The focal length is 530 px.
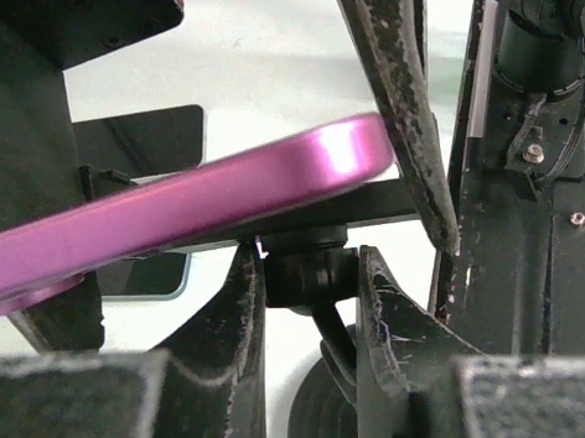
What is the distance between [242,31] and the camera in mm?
502

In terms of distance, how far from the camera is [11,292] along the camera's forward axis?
0.076 metres

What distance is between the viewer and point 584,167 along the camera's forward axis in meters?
0.352

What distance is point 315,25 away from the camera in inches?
19.25

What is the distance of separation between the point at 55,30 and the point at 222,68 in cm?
35.9

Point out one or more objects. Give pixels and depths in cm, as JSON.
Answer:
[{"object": "phone stand", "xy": [309, 275], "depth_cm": 11.7}, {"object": "dark phone", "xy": [143, 144], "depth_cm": 43.7}]

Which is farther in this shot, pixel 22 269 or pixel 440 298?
pixel 440 298

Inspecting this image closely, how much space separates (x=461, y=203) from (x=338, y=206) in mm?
269

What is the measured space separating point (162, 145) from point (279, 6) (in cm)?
19.1

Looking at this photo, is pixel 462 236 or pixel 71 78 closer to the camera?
pixel 462 236

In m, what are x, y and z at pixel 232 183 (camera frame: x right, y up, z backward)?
(-0.007, 0.004, -0.064)

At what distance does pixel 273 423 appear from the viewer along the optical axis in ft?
0.186

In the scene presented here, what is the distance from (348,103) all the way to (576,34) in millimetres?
179

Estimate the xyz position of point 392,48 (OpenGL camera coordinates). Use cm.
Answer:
(1.6, 2.7, -8.1)

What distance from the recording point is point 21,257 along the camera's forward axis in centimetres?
7.4

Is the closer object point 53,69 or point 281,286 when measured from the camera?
point 281,286

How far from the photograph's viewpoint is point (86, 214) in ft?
0.238

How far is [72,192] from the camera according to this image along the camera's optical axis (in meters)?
0.129
